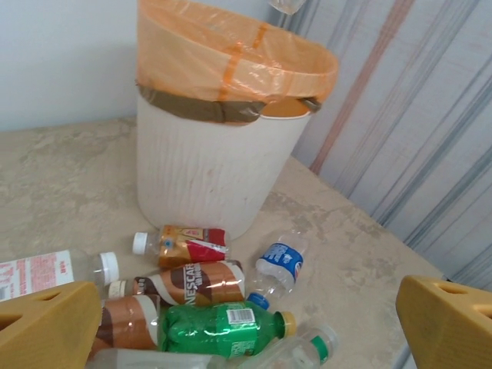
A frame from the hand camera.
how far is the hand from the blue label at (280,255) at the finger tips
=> 37.2 centimeters.
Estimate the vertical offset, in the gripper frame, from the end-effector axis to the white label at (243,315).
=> Down: 21.5 centimeters.
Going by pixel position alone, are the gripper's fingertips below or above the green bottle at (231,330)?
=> Above.
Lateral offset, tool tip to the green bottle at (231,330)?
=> Left: 1.4 centimeters.
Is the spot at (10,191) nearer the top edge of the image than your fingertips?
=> Yes.
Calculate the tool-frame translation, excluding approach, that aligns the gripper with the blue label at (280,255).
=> Right: 5.5 centimeters / down: 22.6 centimeters.
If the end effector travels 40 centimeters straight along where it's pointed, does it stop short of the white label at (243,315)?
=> No.
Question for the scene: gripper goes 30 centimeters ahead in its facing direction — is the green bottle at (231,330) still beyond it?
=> No.
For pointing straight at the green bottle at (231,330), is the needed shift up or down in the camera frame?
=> Down.
